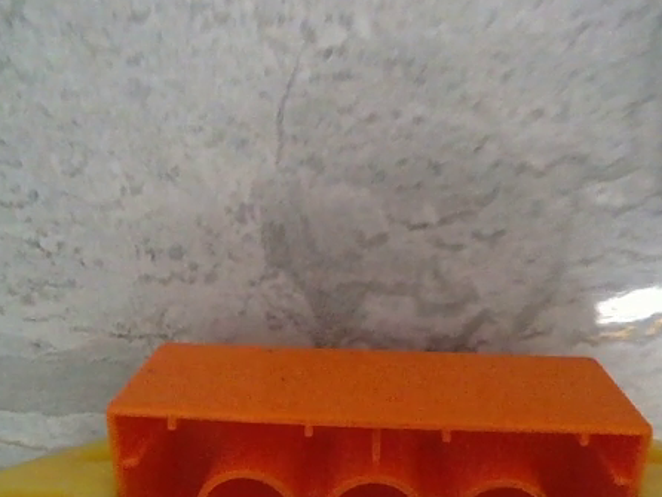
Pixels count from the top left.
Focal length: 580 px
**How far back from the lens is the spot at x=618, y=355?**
In this image, the depth of the spot at x=618, y=355 is roughly 96 mm.

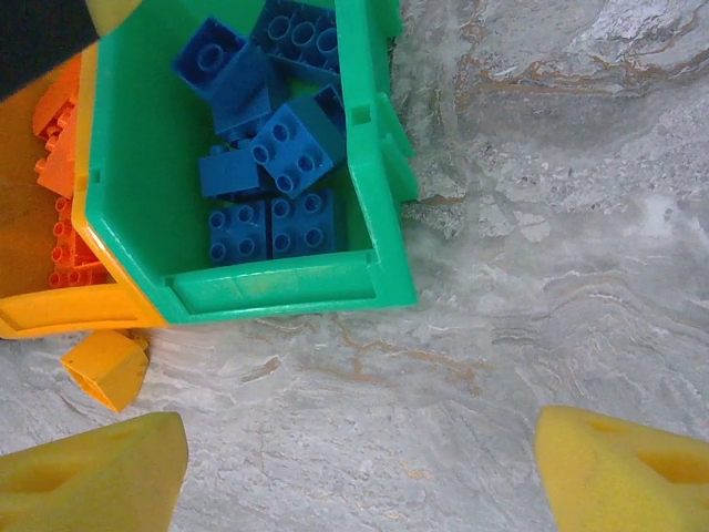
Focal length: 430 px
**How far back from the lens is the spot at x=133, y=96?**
In this image, the depth of the spot at x=133, y=96 is roughly 187 mm.

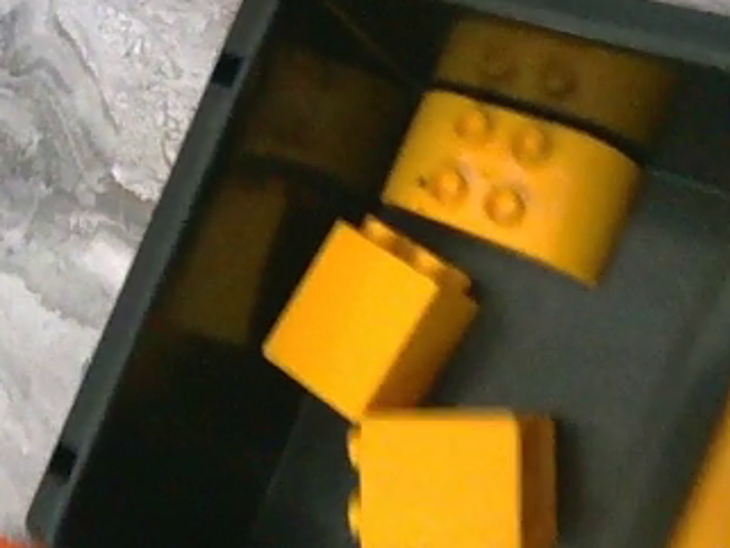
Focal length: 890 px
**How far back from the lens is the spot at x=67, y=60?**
In this image, the depth of the spot at x=67, y=60 is roughly 321 mm.

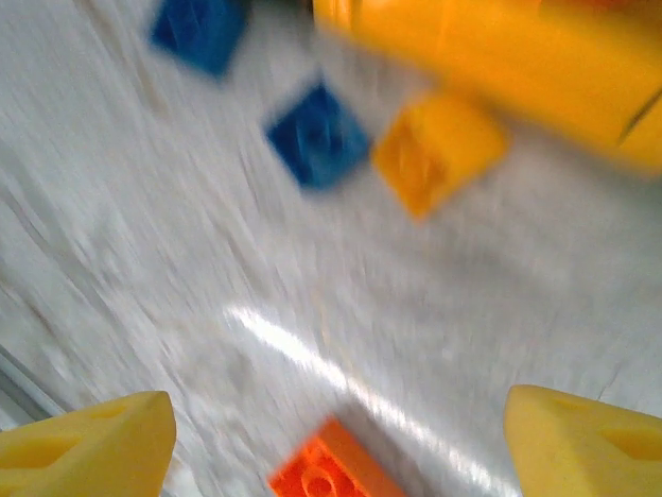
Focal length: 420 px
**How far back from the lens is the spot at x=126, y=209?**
In this image, the depth of the spot at x=126, y=209 is roughly 212 mm.

